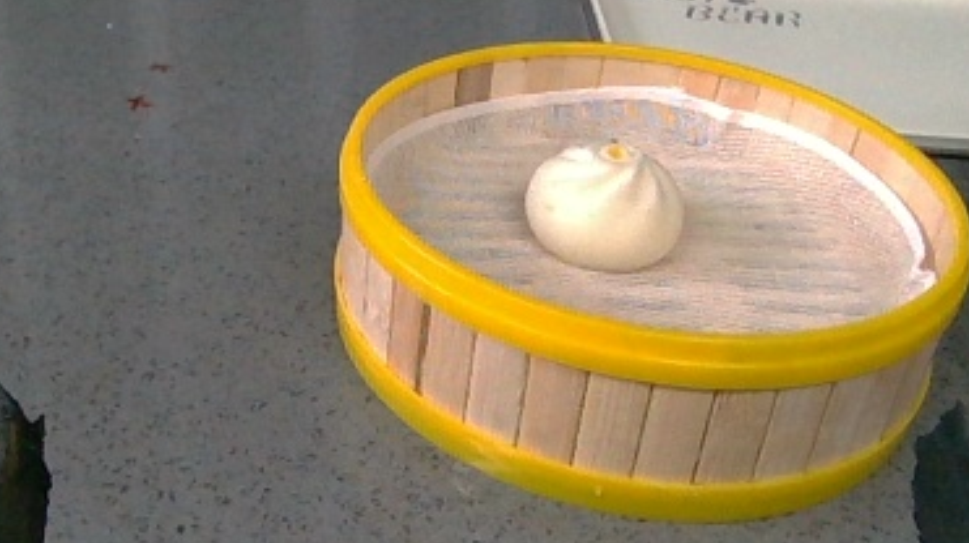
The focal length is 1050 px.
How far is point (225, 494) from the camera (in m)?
0.32
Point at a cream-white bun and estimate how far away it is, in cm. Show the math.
Location: (602, 204)
Edge pixels: (526, 206), (680, 206)
Apparent span = 680 - 526 = 154 px
True span ≈ 5.5 cm
Distance from the camera = focal length · true span / apparent span = 1050 · 5.5 / 154 = 37.5 cm
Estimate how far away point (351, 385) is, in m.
0.36
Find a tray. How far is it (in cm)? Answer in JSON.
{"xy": [805, 22], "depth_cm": 70.5}
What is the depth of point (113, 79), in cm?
56.7
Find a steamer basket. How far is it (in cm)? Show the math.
Location: (602, 413)
Edge pixels: (344, 206), (934, 353)
Apparent span = √((934 - 344)² + (353 - 206)²) = 608 px
True span ≈ 18.9 cm
Distance from the camera = focal length · true span / apparent span = 1050 · 18.9 / 608 = 32.6 cm
